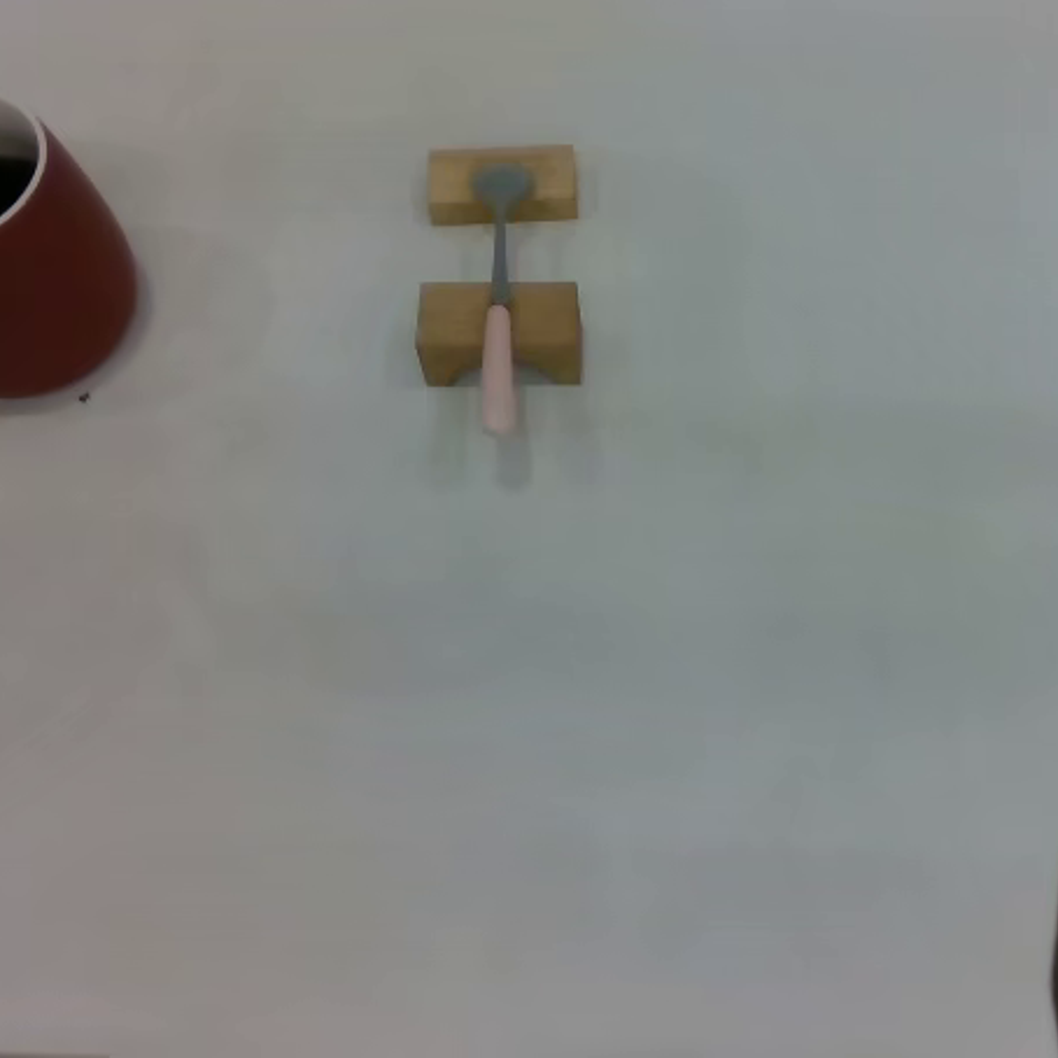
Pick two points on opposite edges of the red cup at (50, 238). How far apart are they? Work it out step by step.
Real span ≈ 9.9 cm
Edge pixels: (50, 129), (50, 392)
Span in the image = 392 - 129 = 263 px
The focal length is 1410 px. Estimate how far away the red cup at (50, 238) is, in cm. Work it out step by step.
Distance from the camera = focal length · real span / span in the image = 1410 · 9.9 / 263 = 53.1 cm
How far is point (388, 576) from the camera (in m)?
0.511
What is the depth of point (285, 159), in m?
0.600
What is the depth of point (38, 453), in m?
0.530
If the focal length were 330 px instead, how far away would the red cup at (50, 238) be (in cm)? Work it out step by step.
Distance from the camera = focal length · real span / span in the image = 330 · 9.9 / 263 = 12.4 cm
